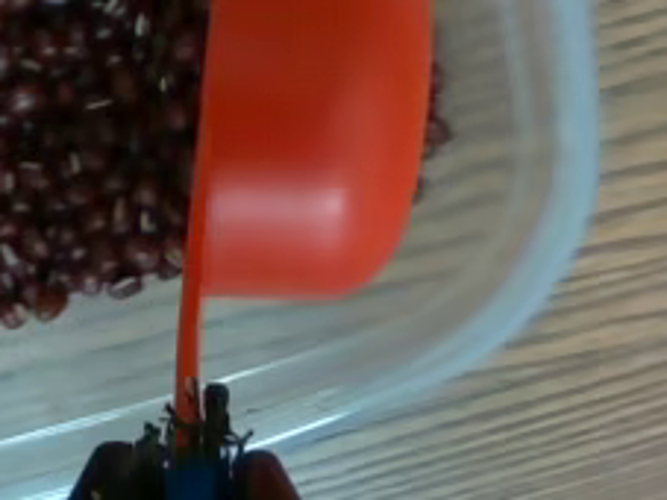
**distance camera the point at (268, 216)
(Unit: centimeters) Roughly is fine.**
12

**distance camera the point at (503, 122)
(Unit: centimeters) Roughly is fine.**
22

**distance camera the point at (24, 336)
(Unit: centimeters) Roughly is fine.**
22

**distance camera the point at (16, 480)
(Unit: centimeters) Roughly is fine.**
24

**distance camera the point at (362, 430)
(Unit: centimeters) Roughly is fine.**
26

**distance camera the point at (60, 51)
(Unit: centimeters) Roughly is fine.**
16

